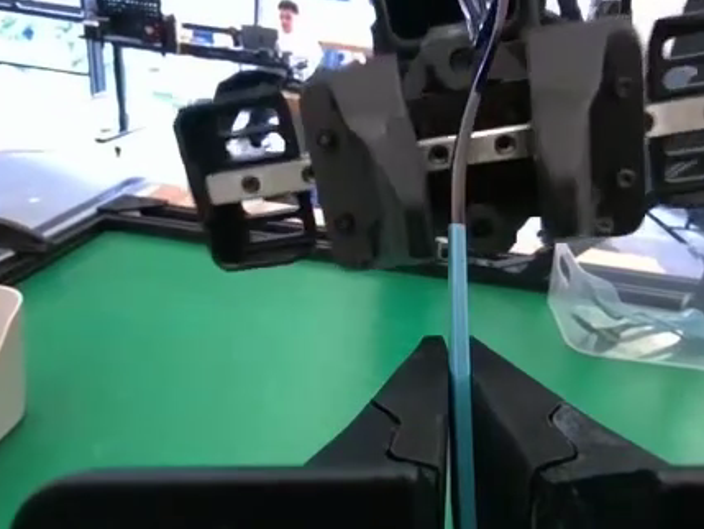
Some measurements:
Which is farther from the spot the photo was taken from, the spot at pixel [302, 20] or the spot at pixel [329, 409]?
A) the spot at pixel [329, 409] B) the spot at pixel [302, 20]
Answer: B) the spot at pixel [302, 20]
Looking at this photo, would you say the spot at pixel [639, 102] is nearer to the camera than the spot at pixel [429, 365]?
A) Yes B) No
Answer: B) No
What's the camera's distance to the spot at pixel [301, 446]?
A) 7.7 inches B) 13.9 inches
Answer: B) 13.9 inches
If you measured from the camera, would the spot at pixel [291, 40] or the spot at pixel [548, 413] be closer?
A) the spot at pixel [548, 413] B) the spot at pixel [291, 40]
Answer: A) the spot at pixel [548, 413]
